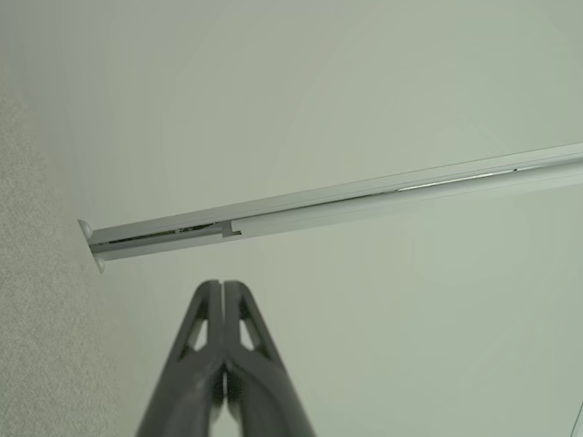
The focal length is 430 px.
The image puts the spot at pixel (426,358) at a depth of 40 inches.
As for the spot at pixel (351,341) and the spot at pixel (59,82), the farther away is the spot at pixel (351,341).
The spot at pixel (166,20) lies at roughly 24 inches from the camera.
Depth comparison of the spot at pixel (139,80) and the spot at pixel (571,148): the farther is the spot at pixel (571,148).
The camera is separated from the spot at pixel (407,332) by 38 inches.
